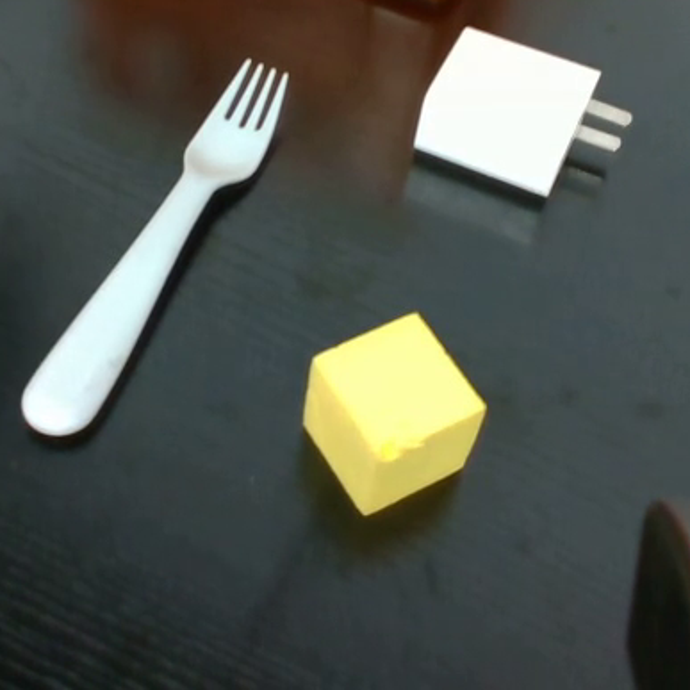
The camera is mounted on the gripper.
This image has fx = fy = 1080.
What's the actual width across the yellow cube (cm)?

Probably around 5 centimetres.

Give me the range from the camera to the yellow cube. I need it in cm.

The depth is 29 centimetres.

